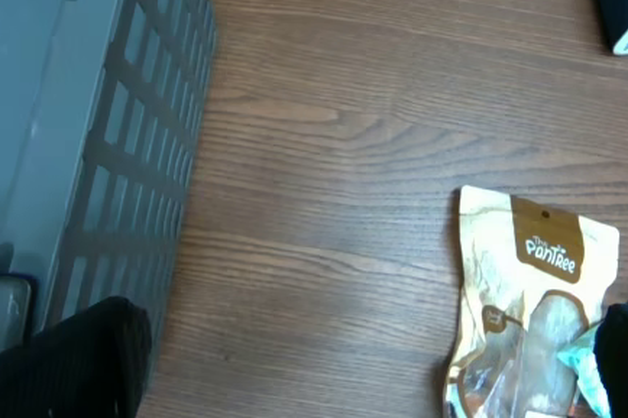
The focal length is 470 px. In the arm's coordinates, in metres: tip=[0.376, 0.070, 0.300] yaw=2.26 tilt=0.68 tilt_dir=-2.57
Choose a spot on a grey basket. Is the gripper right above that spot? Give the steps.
Grey basket: pixel (71, 7)
Spot straight below the gripper: (328, 279)
Error right in the picture ≈ -0.098 m
Error up in the picture ≈ 0.098 m
Picture right, in the arm's axes = (cos(yaw), sin(yaw)) = (cos(2.26), sin(2.26)) = (-0.636, 0.772)
Picture up, in the arm's axes = (-sin(yaw), cos(yaw)) = (-0.772, -0.636)
Move = error right * picture right + error up * picture up = -0.098 * (-0.636, 0.772) + 0.098 * (-0.772, -0.636) = (-0.013, -0.138) m
New position = tip + move = (0.376, 0.070) + (-0.013, -0.138) = (0.363, -0.068) m
Length of the move = sqrt((-0.013)^2 + (-0.138)^2) = 0.139 m
Lined up (within 0.02 m)? 0.139 >= 0.02, so no
